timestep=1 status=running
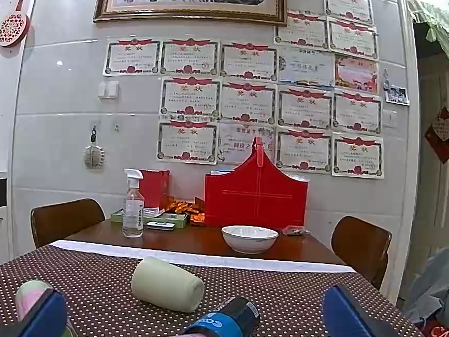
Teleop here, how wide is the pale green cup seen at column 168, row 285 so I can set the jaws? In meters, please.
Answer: Approx. 0.074 metres
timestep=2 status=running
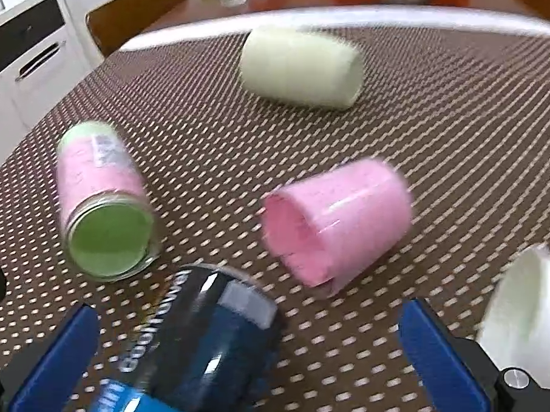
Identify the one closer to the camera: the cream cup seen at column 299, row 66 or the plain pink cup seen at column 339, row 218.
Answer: The plain pink cup
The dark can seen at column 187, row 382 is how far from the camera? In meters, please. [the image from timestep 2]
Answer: Approx. 0.131 metres
